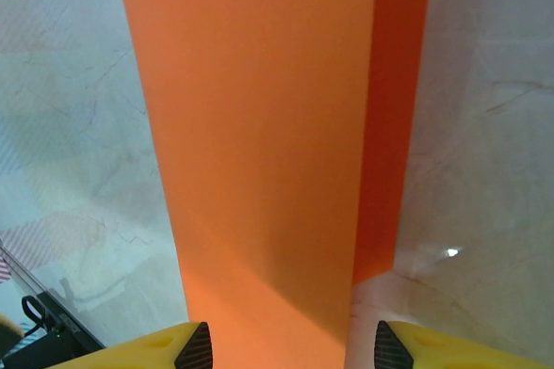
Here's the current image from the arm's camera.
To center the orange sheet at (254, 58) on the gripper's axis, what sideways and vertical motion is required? 0.8 centimeters left, 6.5 centimeters up
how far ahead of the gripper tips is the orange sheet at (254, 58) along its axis 1.7 centimeters
